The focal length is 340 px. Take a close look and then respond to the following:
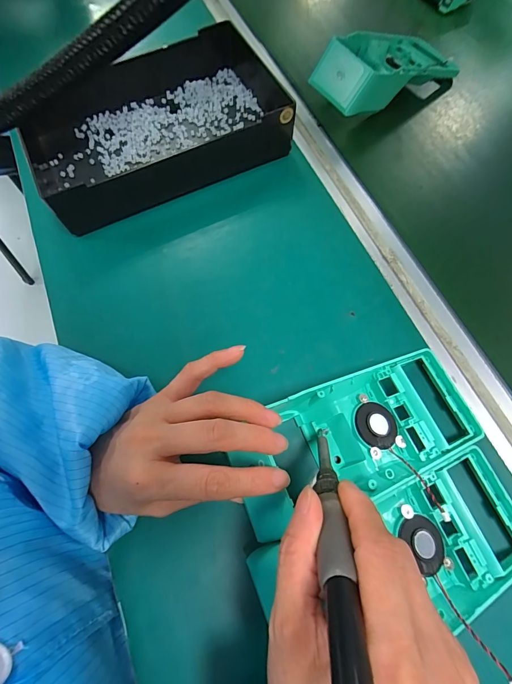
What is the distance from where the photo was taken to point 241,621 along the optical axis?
228 mm

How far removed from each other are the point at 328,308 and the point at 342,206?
12.3 centimetres

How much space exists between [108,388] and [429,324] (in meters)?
0.276

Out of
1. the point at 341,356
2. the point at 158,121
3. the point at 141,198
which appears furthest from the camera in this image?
the point at 158,121

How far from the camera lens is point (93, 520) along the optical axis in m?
0.208

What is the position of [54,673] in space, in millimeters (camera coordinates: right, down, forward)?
(-94, 154, 156)

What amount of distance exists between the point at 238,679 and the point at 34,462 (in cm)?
18.8

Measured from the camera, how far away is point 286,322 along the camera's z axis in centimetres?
30.7

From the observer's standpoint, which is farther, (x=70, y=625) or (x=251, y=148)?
(x=251, y=148)

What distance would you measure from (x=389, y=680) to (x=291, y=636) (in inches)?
1.65

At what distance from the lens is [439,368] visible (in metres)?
0.279

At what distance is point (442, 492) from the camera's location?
0.781ft

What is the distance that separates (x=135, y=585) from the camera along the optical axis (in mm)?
240

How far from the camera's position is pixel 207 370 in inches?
9.01

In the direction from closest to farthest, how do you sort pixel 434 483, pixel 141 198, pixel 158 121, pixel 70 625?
pixel 70 625
pixel 434 483
pixel 141 198
pixel 158 121

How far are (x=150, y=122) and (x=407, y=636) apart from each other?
0.481 metres

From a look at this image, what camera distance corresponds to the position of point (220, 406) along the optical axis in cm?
20.3

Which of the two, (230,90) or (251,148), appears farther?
(230,90)

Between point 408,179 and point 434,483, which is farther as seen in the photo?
point 408,179

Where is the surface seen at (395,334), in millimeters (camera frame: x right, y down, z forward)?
(122, -7, 294)

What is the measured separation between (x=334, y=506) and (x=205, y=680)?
0.528 feet

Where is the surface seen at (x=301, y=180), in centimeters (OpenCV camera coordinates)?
(4.9, -17.6, 36.8)

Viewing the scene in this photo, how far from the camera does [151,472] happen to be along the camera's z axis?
7.34 inches
